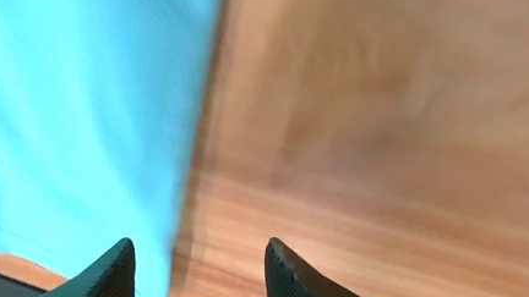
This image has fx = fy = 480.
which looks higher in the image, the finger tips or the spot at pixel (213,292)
the finger tips

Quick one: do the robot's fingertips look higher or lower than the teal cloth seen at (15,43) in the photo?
lower

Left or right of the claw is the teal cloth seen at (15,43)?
left

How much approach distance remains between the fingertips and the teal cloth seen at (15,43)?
57 mm

